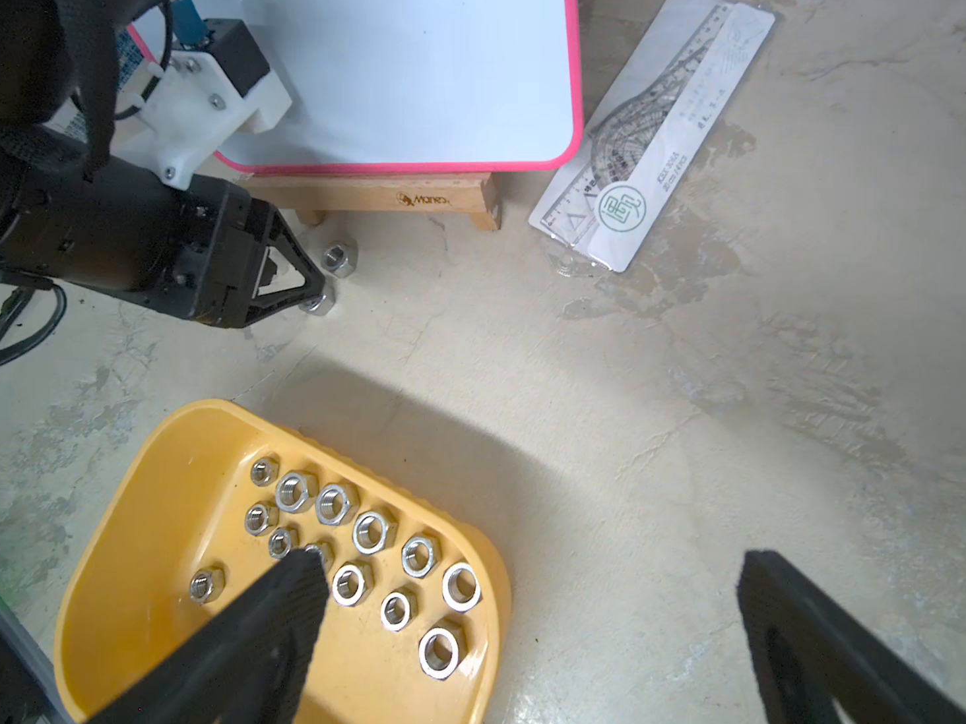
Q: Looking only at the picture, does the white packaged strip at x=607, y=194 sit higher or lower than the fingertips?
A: Higher
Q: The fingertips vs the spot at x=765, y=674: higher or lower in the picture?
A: Higher
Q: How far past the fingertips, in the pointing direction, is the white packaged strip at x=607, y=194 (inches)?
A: Roughly 10.0 inches
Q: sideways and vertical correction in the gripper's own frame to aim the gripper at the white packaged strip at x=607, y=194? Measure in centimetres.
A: 5.1 centimetres right / 2.6 centimetres up
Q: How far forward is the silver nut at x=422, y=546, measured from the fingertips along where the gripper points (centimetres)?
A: Roughly 13.2 centimetres
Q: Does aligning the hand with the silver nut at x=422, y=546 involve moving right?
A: No
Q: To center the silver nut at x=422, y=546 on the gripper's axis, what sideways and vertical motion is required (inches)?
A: 2.8 inches left / 6.1 inches down
